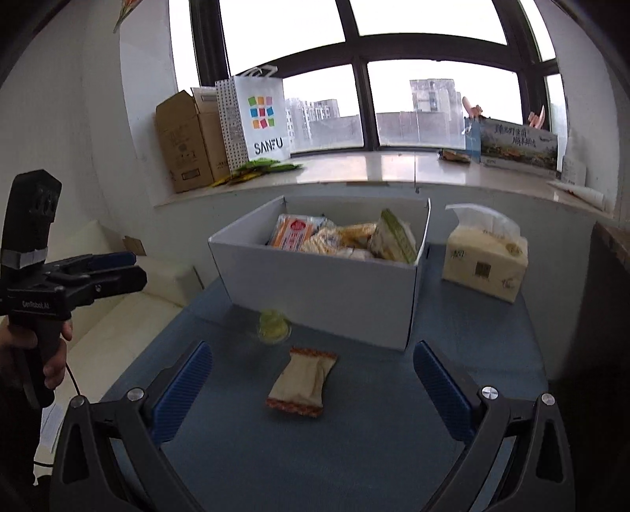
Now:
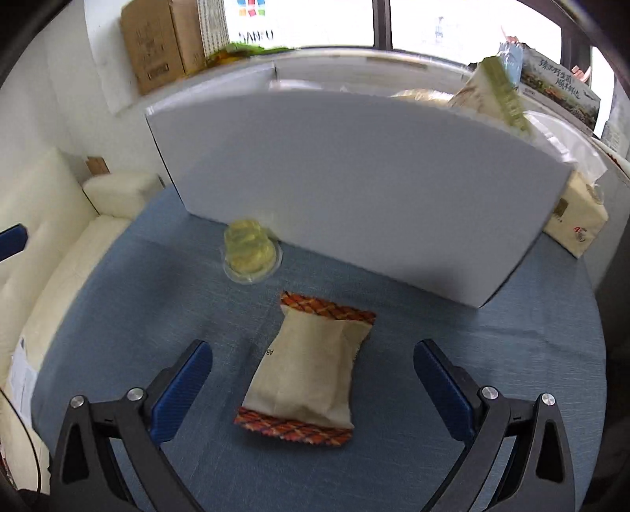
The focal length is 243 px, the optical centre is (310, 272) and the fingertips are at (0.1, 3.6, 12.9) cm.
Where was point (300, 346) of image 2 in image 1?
[297, 370]
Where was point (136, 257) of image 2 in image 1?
[198, 329]
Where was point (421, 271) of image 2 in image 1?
[364, 333]
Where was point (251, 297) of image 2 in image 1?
[274, 351]
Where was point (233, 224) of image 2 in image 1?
[264, 312]
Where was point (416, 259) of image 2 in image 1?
[358, 326]
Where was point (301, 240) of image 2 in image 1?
[301, 321]
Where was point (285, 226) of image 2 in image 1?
[293, 314]
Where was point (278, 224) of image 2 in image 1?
[289, 313]
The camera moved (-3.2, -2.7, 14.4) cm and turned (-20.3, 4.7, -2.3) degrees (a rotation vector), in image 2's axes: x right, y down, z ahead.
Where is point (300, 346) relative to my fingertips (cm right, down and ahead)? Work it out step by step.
Match in image 1: (297, 370)
Lens distortion: too large to triangulate
Depth ≈ 12.3 cm
Right of the camera ≈ -0.5 cm
Down from the camera ≈ 3.9 cm
Offset = (right, down, depth) − fingertips = (-0.5, 3.9, 12.3) − (0.1, 3.6, 12.9) = (-0.6, 0.3, -0.6) cm
If I closed now, would that point be between the fingertips? yes
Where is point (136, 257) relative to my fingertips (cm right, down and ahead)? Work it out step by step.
Match in image 1: (198, 329)
Lens distortion: too large to triangulate
Depth ≈ 20.1 cm
Right of the camera ≈ -17.8 cm
Down from the camera ≈ -1.5 cm
Offset = (right, down, depth) − fingertips = (-17.8, -1.5, 20.1) − (0.1, 3.6, 12.9) = (-17.9, -5.1, 7.2) cm
If I closed now, would that point be between the fingertips? no
